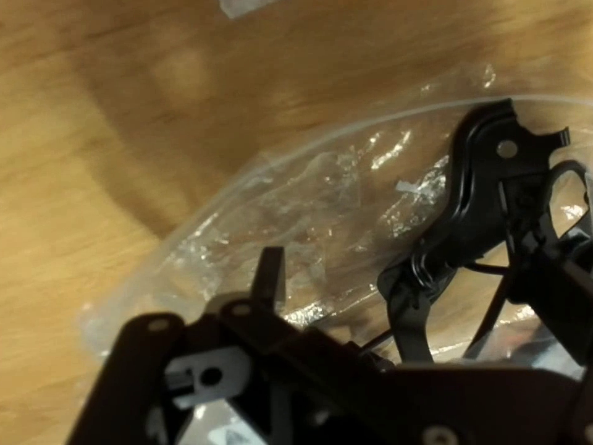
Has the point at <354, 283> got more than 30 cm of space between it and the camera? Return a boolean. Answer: False
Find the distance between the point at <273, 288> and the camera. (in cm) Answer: About 12.8 cm
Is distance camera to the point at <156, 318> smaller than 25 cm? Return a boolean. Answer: True
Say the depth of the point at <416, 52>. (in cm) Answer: About 14.7 cm
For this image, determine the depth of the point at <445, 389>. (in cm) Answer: About 8.8 cm
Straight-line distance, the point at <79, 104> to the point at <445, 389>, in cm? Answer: About 13.1 cm
